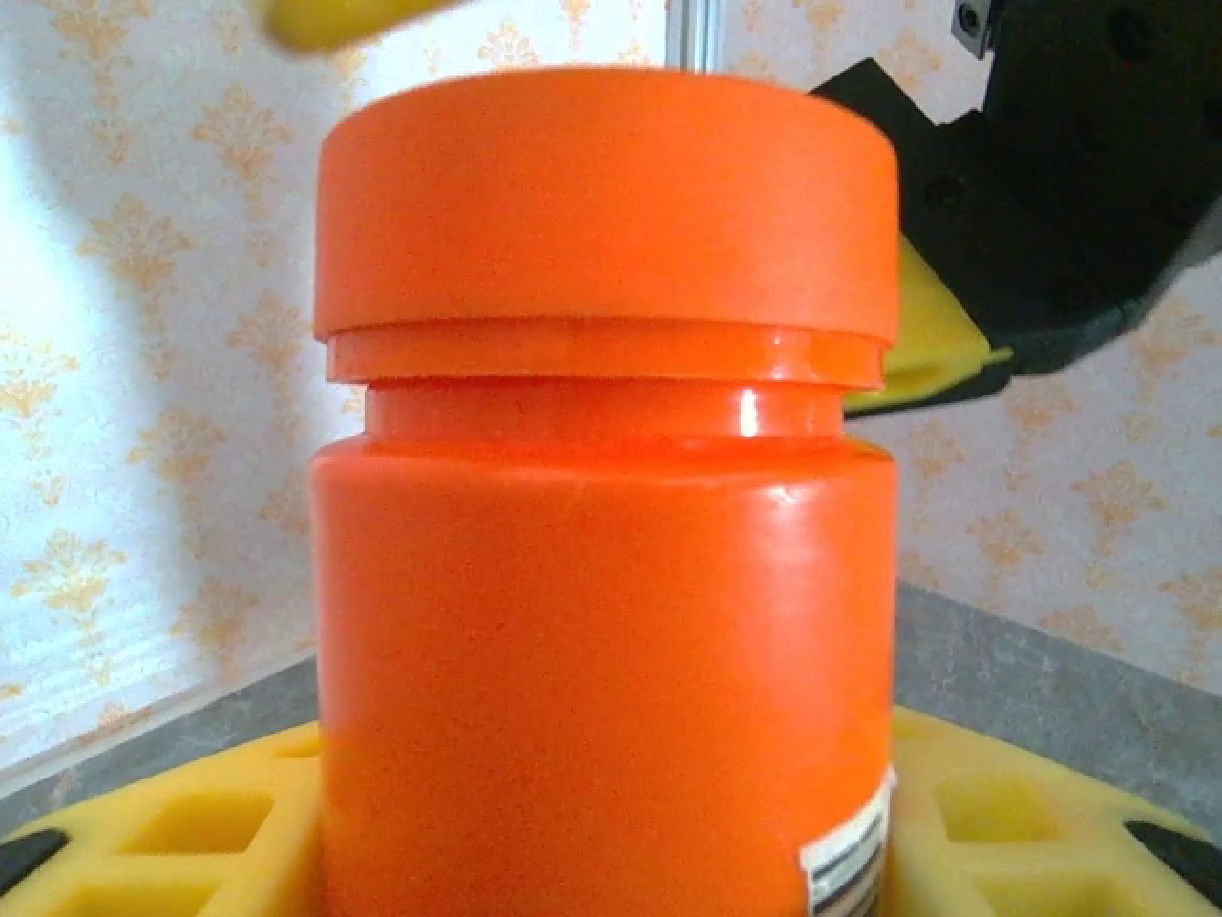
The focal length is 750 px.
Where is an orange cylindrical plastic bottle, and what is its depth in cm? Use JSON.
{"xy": [604, 524], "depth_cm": 4.7}
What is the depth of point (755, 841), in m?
0.051
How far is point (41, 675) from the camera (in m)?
0.450
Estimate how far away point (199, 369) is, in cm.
47.7
